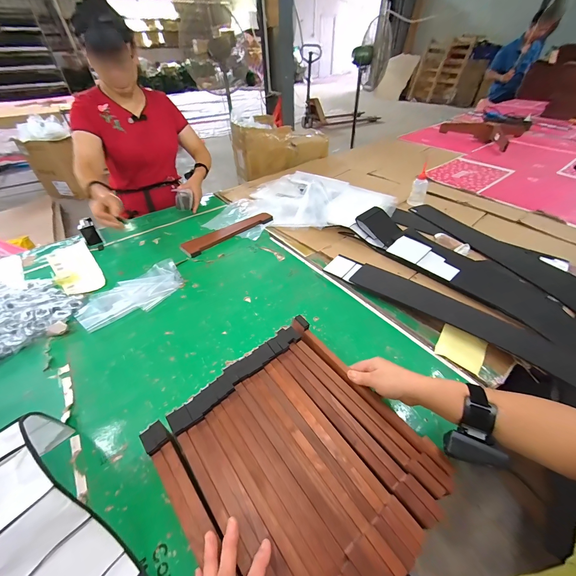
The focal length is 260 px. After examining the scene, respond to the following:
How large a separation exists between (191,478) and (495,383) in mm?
573

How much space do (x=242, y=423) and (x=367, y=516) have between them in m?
0.210

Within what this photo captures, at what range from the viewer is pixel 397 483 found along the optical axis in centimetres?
37.3

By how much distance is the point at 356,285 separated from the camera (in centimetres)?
71.9

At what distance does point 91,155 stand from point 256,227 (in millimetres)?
673

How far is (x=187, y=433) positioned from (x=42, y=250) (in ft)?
3.097

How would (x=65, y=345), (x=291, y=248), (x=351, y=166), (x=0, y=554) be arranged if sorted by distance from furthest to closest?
(x=351, y=166) > (x=291, y=248) > (x=65, y=345) > (x=0, y=554)

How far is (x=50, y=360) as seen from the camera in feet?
1.908

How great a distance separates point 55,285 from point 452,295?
1.086 metres

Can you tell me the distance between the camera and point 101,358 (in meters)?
0.592

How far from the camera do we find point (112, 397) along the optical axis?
517 mm

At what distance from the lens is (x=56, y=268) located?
0.833m

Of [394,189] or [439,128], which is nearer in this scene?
[394,189]

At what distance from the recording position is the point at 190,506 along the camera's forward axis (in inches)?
13.71

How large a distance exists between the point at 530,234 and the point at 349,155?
2.791 ft

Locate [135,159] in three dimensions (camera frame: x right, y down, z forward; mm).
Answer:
(-628, -530, 1089)

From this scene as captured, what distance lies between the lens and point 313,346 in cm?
52.2

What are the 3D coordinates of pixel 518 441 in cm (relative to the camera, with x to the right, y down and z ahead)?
(29.9, 19.9, 34.2)

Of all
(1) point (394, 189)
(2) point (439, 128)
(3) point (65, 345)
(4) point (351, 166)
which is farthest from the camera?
(2) point (439, 128)

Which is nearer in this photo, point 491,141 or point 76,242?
point 76,242

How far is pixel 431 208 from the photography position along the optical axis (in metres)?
1.039

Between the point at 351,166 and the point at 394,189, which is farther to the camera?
the point at 351,166

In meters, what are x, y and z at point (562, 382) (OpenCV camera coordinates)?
(0.513, 0.177, 0.493)
